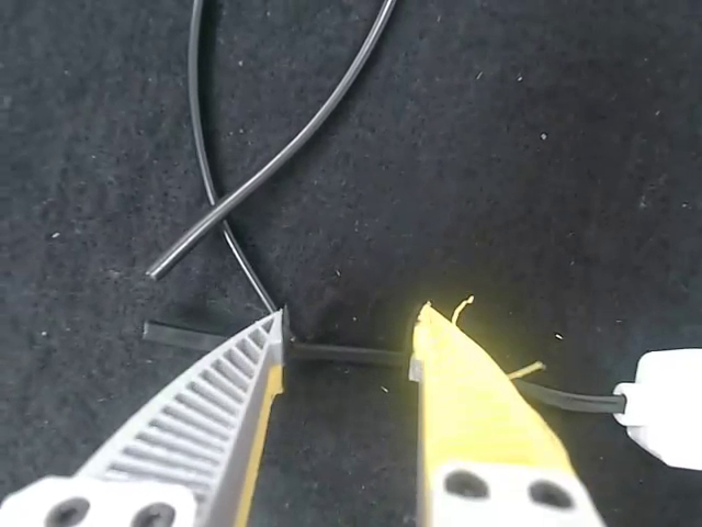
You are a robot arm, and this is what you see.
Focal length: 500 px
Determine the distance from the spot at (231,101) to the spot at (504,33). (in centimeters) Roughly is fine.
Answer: Close to 8cm.
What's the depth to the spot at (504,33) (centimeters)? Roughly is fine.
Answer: Somewhere near 14cm.
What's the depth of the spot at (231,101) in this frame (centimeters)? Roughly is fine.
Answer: About 14cm.
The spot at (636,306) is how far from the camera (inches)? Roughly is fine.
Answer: 6in from the camera.
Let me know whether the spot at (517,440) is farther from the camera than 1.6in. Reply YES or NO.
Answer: YES
